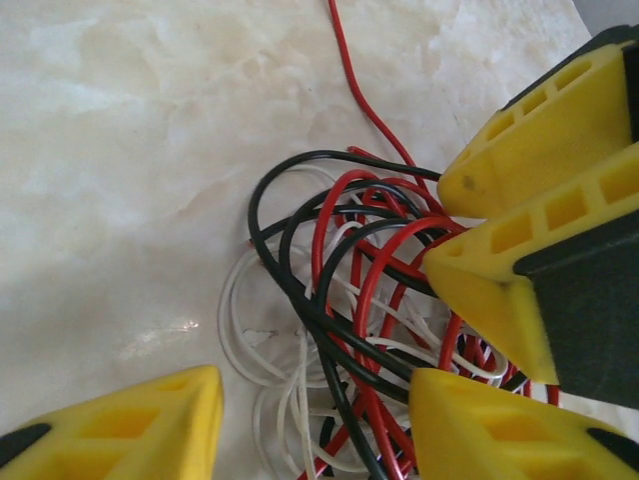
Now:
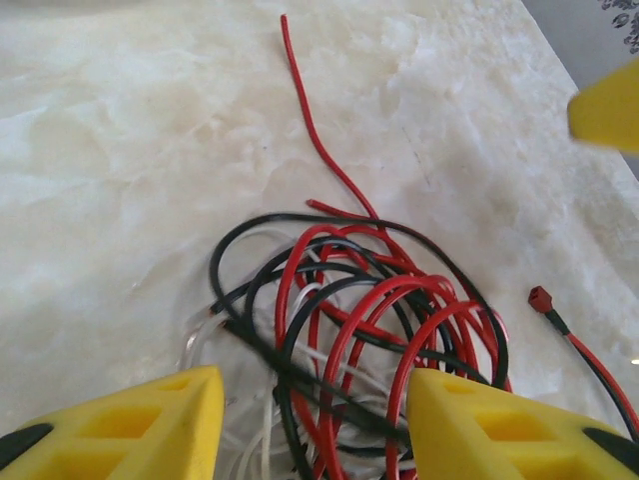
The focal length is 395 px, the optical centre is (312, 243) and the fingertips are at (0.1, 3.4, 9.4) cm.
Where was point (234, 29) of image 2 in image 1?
out of view
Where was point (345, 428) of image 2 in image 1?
[385, 371]
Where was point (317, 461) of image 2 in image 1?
[356, 400]
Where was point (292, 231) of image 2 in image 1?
[332, 171]
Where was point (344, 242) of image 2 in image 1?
[383, 187]
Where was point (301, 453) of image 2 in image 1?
[340, 391]
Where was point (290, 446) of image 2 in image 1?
[329, 384]
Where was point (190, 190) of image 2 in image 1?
[237, 121]
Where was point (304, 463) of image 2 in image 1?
[343, 402]
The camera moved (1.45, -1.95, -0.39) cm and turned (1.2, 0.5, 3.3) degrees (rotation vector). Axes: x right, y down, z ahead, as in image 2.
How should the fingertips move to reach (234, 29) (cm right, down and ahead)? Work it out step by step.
In image 1: out of view, so can't triangulate
Estimated depth: about 18.5 cm
Right of the camera = (x - centre x) * depth / focal length = (234 - 312) * 18.5 / 395 = -3.7 cm
Down from the camera = (y - centre y) * depth / focal length = (29 - 243) * 18.5 / 395 = -10.0 cm
From the fingertips = (right, down, depth) - fingertips = (-3.7, -10.0, 18.5) - (0.1, 3.4, 9.4) = (-3.8, -13.4, 9.1) cm
Would the fingertips close on that exact spot? no
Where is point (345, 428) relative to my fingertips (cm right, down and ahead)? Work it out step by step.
In image 1: (385, 371)
Lens distortion: small
Without the rotation = (385, 371) rotated by (-1.2, -0.5, -3.3) degrees = (389, 376)
Disparity in y = 376 - 428 = -52 px
Pixels from centre = 376 - 243 = 133 px
Depth = (focal length * move down - pixels from centre * move ahead) / disparity = (395 * (-1.95) - 133 * (-0.39)) / (-52) = (-770.25 - (-51.87)) / (-52) = -718.38 / (-52) = 13.8 cm
Right of the camera = (x - centre x) * depth / focal length = (345 - 312) * 13.8 / 395 = 1.2 cm
Down from the camera = (y - centre y) * depth / focal length = (428 - 243) * 13.8 / 395 = 6.5 cm
From the fingertips = (right, down, depth) - fingertips = (1.2, 6.5, 13.8) - (0.1, 3.4, 9.4) = (1.1, 3.1, 4.4) cm
Would the fingertips close on that exact spot? no
